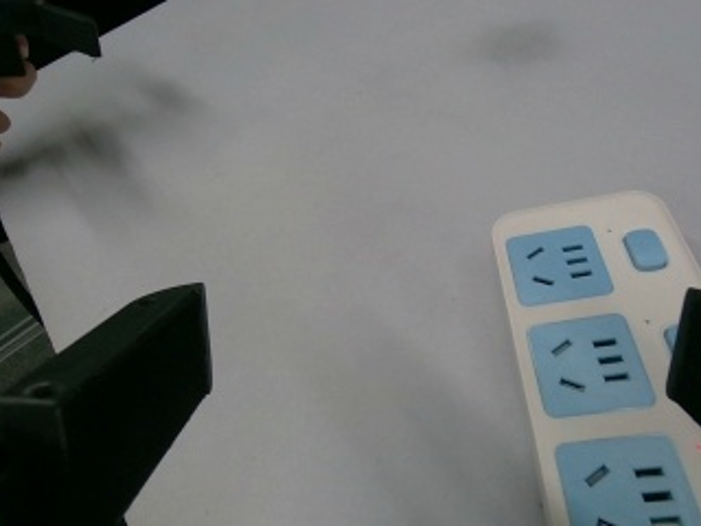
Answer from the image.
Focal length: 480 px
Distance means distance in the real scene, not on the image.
distance between the spot at (x=40, y=176) and the spot at (x=69, y=218):
7.9 centimetres
nearer item, the spot at (x=445, y=432) vs the spot at (x=627, y=99):
the spot at (x=445, y=432)
nearer item, the spot at (x=40, y=176) vs the spot at (x=338, y=99):
the spot at (x=338, y=99)
the spot at (x=312, y=193) depth value:
29.0 centimetres
